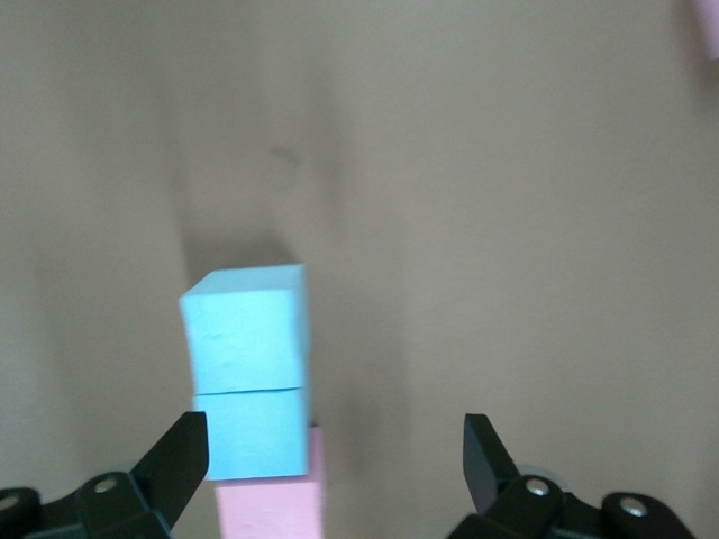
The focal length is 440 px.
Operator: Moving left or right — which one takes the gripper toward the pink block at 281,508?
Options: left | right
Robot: left
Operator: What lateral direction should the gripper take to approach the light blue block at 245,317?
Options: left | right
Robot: left
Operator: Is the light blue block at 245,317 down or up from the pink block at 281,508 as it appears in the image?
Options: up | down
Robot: up
